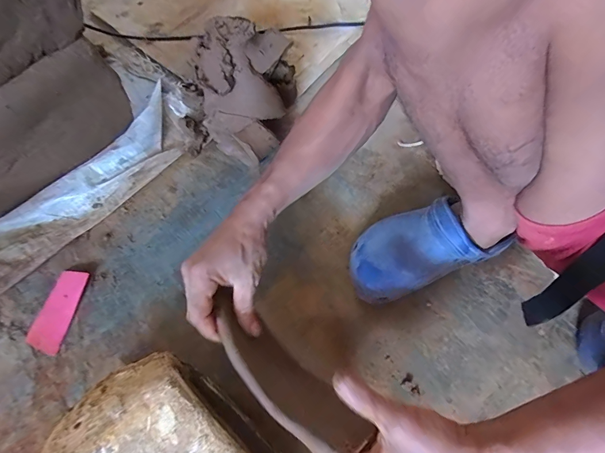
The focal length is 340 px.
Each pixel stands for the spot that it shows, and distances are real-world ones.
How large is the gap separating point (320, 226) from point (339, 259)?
0.061m

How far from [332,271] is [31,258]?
0.438 metres

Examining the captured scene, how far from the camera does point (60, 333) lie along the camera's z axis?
1.476ft

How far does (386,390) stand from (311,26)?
2.355ft

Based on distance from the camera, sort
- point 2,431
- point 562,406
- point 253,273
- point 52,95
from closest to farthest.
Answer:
point 562,406 → point 253,273 → point 2,431 → point 52,95

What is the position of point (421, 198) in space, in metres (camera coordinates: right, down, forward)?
(0.193, -0.045, 0.553)

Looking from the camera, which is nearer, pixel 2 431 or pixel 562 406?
pixel 562 406

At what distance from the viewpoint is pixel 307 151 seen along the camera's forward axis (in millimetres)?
380

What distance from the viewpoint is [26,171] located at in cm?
51.1

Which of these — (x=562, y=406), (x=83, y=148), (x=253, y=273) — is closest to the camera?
(x=562, y=406)

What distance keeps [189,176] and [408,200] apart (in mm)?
364

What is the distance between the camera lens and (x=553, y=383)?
430 mm

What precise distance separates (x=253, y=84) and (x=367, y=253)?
32.1cm

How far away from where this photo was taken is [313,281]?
493 millimetres

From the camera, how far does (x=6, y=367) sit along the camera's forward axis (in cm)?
43.1

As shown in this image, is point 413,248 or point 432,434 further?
point 413,248

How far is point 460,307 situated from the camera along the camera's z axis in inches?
18.70

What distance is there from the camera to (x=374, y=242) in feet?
1.534

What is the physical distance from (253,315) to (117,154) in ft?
1.257

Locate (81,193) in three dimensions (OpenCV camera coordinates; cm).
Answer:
(-34.3, -5.1, 52.7)

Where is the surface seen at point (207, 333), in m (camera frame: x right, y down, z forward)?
(-0.096, 0.109, 0.345)

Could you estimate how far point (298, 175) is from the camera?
15.09 inches
